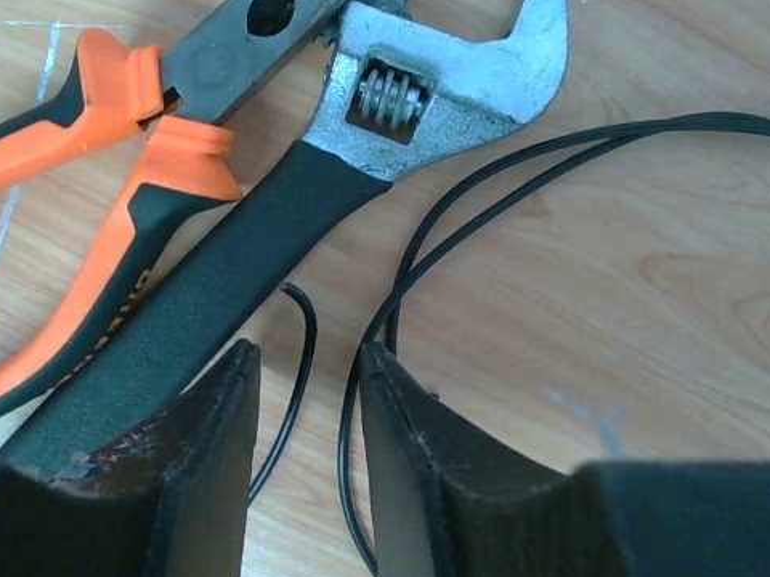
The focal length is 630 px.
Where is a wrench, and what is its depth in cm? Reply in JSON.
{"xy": [416, 96], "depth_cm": 13.6}
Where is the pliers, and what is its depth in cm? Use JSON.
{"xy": [119, 85], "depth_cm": 12.9}
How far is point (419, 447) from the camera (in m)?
0.084
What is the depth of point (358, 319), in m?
0.153
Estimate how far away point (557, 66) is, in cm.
13.3
